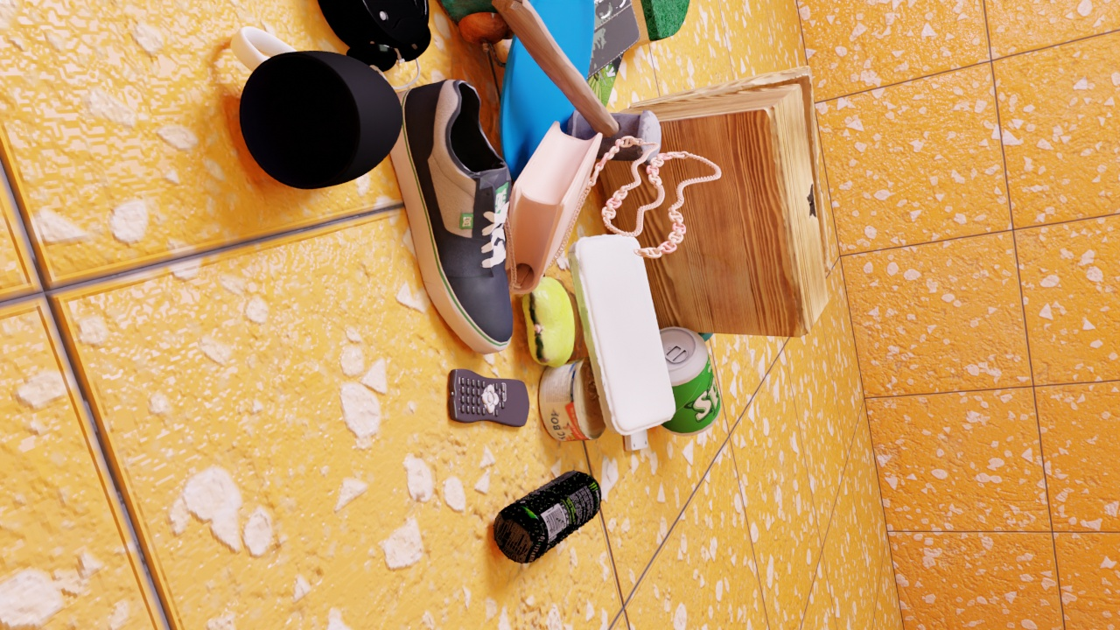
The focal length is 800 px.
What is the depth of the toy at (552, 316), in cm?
81.3
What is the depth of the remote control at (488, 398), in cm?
72.6
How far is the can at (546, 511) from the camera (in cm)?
74.9
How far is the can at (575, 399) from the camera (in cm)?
83.1
